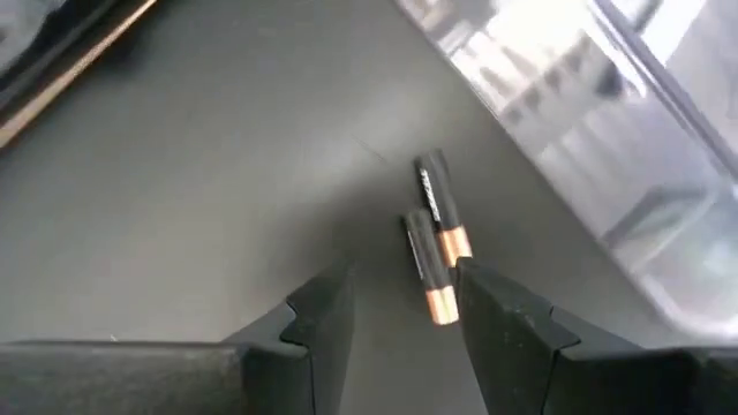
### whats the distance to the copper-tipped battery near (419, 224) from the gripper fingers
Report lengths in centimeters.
Close to 3.6 cm.

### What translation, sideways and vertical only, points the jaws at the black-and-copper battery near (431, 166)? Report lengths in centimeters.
It needs 1.2 cm to the right and 2.3 cm up.

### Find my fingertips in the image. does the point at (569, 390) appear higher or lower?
In the image, the point at (569, 390) appears lower than the fingertips.

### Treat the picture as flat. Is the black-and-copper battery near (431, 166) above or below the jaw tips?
The black-and-copper battery near (431, 166) appears above the jaw tips in the picture.

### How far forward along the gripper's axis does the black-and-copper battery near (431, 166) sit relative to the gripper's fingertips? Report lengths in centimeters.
4.2 cm.

